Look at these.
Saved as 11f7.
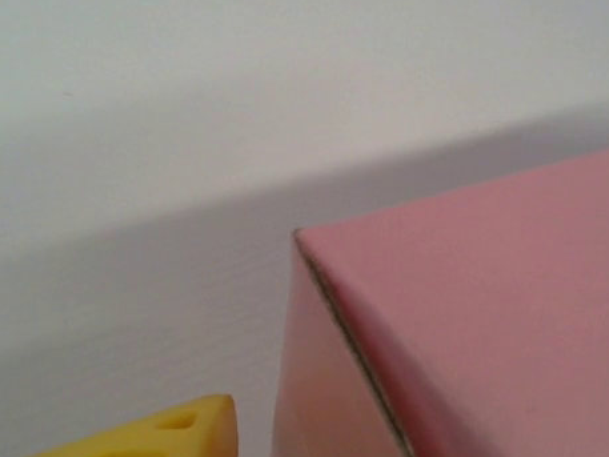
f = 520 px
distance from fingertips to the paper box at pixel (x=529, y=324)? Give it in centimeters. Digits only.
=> 4.4
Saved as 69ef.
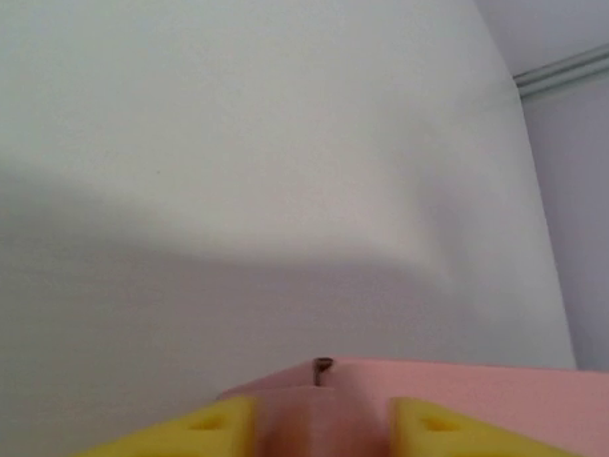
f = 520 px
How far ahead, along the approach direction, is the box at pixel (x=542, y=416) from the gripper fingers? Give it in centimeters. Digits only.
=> 2.3
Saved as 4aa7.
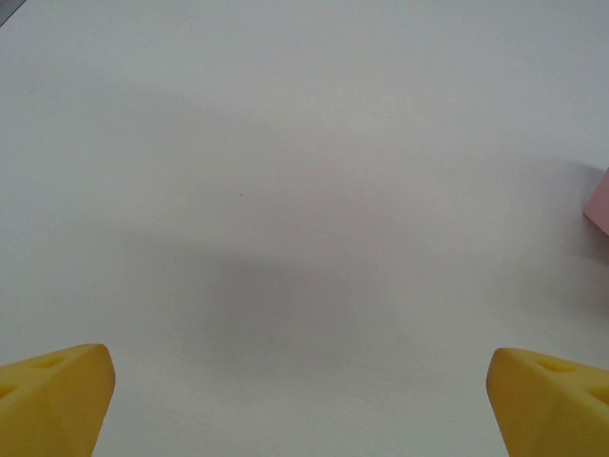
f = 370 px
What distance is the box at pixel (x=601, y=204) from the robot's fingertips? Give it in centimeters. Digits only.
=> 26.7
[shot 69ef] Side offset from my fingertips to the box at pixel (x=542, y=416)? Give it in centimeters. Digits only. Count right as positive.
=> 4.9
